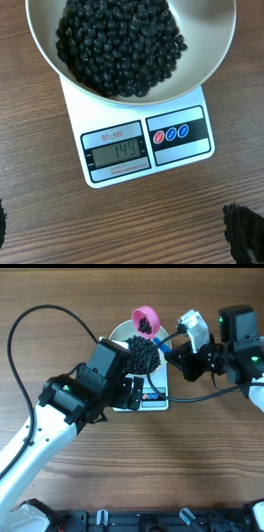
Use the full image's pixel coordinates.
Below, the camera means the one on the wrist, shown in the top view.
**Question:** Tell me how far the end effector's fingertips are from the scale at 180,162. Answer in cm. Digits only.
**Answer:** 18.7

